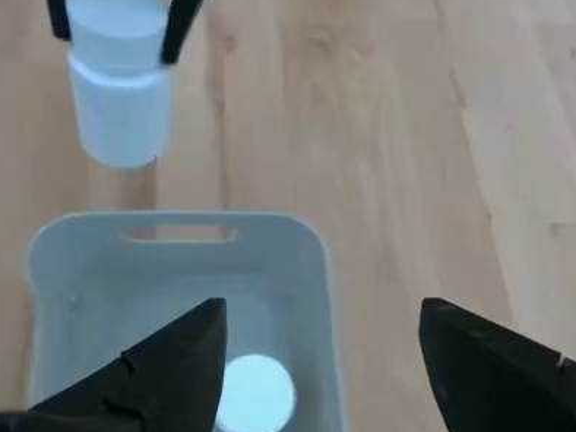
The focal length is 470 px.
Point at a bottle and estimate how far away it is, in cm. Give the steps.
Location: (119, 10)
Opposite edges: (71, 73), (171, 68)
Size in pixels = √((171 − 71)² + (73 − 68)²) = 100 px
Actual size ≈ 3.6 cm
Depth = focal length × actual size / size in pixels = 470 × 3.6 / 100 = 16.9 cm
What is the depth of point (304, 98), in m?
0.354
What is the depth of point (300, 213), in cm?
32.0
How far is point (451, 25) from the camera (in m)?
0.403
